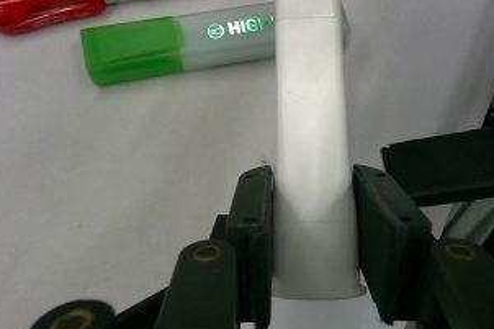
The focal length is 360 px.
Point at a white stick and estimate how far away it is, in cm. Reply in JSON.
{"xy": [309, 138], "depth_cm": 8.0}
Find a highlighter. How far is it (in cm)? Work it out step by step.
Location: (172, 43)
Opposite edges: (176, 16), (184, 71)
Apparent size = sqrt((184 - 176)^2 + (71 - 16)^2) = 56 px
Actual size ≈ 2.4 cm
Depth = focal length * actual size / apparent size = 360 * 2.4 / 56 = 15.4 cm
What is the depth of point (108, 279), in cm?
14.2
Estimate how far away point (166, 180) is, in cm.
15.4
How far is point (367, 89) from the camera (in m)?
0.180
